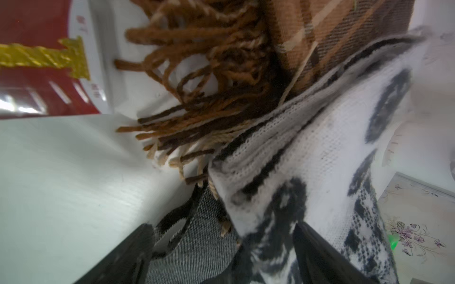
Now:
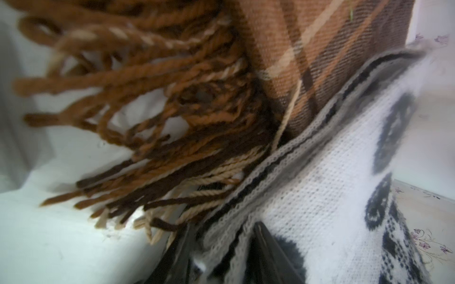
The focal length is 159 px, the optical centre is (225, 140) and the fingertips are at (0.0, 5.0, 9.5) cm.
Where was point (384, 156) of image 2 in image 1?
[378, 124]
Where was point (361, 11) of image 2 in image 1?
[364, 3]
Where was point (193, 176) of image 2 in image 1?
[218, 130]
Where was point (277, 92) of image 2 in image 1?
[289, 64]
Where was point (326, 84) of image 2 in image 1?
[330, 64]
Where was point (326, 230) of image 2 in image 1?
[326, 177]
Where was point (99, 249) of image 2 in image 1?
[147, 179]
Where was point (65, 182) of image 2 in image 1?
[132, 118]
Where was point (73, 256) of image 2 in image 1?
[130, 180]
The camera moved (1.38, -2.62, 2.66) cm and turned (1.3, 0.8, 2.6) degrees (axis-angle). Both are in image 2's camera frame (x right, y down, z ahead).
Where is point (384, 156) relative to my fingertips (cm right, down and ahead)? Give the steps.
Same point in image 1: (378, 124)
Lens distortion: small, but non-square pixels can throw off triangulation
Estimated depth ≈ 12.7 cm
Right of the camera = (x - centre x) · depth / focal length = (384 - 225) · 12.7 / 159 = 12.7 cm
Down from the camera = (y - centre y) · depth / focal length = (156 - 140) · 12.7 / 159 = 1.3 cm
Offset = (right, down, depth) - fingertips = (12.7, 1.3, 12.7) - (0.0, 5.0, 9.5) = (12.7, -3.7, 3.2) cm
Between the fingers? no
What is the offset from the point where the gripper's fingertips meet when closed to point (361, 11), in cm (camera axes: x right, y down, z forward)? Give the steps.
Same point in image 1: (364, 3)
Lens distortion: small, but non-square pixels can throw off triangulation
Estimated depth ≈ 11.2 cm
Right of the camera ≈ 9.6 cm
Down from the camera ≈ -8.5 cm
Offset = (right, down, depth) - fingertips = (9.6, -8.5, 11.2) - (0.0, 5.0, 9.5) = (9.6, -13.5, 1.7) cm
Between the fingers? no
